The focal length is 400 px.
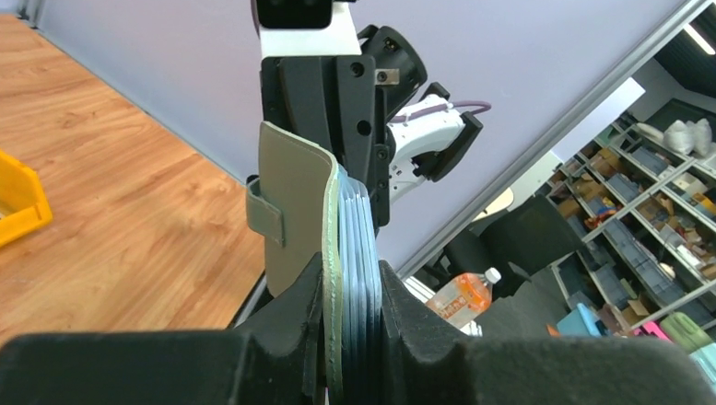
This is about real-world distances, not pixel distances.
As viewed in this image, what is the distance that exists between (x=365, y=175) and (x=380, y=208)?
0.049 meters

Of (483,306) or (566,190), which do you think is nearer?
(483,306)

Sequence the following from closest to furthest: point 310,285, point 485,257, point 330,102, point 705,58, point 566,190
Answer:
point 310,285
point 330,102
point 485,257
point 705,58
point 566,190

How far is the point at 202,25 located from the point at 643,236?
517.1 centimetres

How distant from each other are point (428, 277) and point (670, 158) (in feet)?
13.147

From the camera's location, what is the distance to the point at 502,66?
771mm

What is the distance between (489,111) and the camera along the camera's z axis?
0.812 meters

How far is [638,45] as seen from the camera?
2.370 feet

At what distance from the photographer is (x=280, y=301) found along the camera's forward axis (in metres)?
0.097

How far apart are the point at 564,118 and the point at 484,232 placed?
7.138 feet

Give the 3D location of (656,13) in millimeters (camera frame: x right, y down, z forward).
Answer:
(525, -333, 699)

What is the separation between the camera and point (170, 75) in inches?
34.84

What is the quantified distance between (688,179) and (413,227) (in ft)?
16.517

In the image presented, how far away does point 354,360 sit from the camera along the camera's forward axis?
3.97 inches

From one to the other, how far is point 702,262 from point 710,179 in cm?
106.8

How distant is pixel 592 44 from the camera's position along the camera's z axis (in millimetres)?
733

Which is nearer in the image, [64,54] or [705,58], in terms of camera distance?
[64,54]

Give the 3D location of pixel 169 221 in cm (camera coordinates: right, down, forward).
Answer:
(-32.1, 3.2, 67.2)

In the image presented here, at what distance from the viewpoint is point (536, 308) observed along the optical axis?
394.8 cm

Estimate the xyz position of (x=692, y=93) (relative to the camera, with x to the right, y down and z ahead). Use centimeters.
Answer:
(430.8, -140.6, 509.2)

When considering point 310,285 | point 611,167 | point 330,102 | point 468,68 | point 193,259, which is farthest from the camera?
point 611,167

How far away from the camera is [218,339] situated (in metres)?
0.040

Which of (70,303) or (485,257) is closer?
(70,303)
